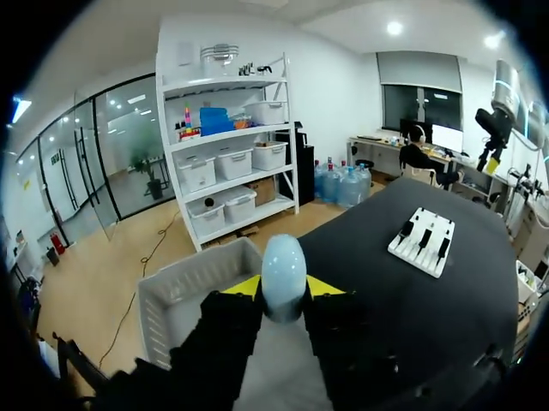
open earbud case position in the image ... not found
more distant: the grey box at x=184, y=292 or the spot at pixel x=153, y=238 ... the spot at pixel x=153, y=238
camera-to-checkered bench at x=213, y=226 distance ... can't see any checkered bench
